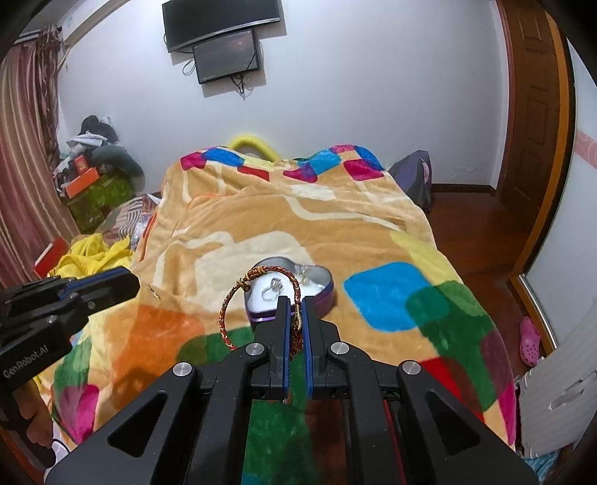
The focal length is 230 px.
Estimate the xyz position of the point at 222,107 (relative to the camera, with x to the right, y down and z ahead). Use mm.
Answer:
(-440, -901, 1248)

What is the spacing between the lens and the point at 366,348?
190mm

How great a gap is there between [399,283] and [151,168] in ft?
6.120

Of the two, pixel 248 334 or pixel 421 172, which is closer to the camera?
pixel 248 334

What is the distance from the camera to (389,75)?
1.055 meters

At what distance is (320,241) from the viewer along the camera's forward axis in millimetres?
348

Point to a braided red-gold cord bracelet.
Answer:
(239,298)

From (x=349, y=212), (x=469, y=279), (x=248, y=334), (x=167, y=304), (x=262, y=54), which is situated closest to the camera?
(x=248, y=334)

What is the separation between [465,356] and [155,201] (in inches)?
46.83

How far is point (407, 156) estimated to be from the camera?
4.281 feet

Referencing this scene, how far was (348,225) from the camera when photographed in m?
0.364

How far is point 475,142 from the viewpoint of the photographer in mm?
1241

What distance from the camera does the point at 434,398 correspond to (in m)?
0.050

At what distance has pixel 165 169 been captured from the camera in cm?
151.5

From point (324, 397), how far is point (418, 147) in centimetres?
174.1

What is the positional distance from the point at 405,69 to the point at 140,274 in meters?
1.683

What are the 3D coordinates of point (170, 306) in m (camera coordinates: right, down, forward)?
(-0.156, 0.078, 0.263)

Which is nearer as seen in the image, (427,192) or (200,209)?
(200,209)
